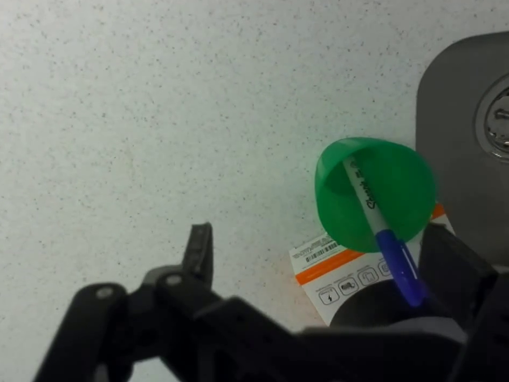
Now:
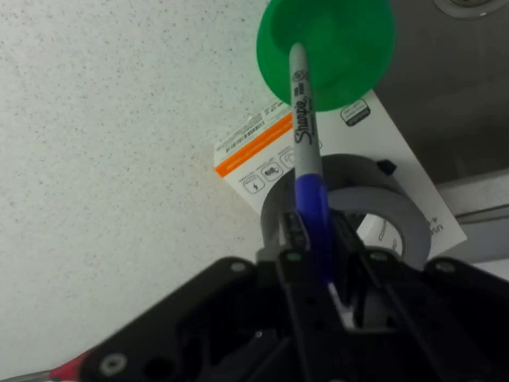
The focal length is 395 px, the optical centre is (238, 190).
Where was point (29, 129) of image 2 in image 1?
[125, 213]
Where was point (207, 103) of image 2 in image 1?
[291, 213]
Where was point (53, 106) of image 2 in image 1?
[152, 196]
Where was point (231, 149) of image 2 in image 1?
[312, 259]
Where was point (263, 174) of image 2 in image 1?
[340, 288]
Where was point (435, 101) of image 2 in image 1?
[495, 239]
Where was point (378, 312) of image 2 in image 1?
on the gripper
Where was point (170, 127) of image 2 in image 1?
[253, 229]
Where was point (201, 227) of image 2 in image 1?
hidden
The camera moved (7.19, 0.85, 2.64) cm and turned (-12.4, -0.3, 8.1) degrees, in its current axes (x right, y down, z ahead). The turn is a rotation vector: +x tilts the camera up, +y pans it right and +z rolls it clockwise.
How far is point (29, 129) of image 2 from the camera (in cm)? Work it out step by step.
In image 1: (125, 213)
Lens distortion: small
Without the rotation = (125, 213) rotated by (12.4, 0.3, -8.1) degrees = (125, 143)
Disparity in x = 125 - 29 = 96 px
Pixels from centre = 125 - 238 = -113 px
Depth = (focal length · move right - pixels from centre · move ahead) / disparity = (395 · 7.19 - (-113) · 2.64) / 96 = (2840.05 - (-298.32)) / 96 = 3138.37 / 96 = 32.7 cm
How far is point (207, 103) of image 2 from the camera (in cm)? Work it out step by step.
In image 1: (291, 213)
Lens distortion: small
Without the rotation = (291, 213) rotated by (12.4, 0.3, -8.1) degrees = (290, 119)
Disparity in x = 290 - 207 = 83 px
Pixels from centre = 290 - 238 = 52 px
Depth = (focal length · move right - pixels from centre · move ahead) / disparity = (395 · 7.19 - 52 · 2.64) / 83 = (2840.05 - 137.28) / 83 = 2702.77 / 83 = 32.6 cm
